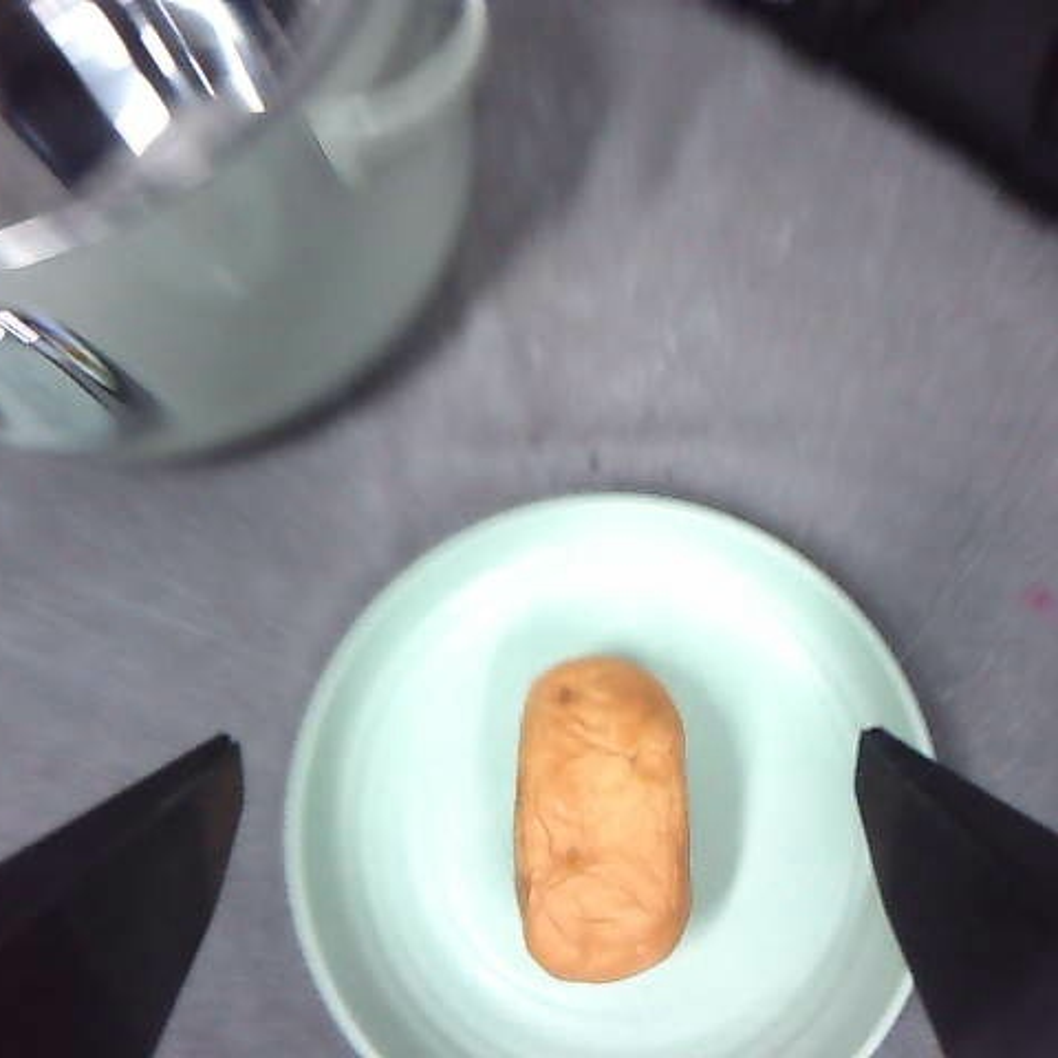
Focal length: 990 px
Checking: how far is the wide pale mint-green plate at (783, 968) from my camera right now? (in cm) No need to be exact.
30 centimetres
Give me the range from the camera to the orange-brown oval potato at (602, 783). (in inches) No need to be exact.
11 inches
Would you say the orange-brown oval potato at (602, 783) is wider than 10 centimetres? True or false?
false
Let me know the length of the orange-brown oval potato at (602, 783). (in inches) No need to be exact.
4 inches
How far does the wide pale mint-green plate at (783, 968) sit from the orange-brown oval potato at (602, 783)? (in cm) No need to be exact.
8 centimetres
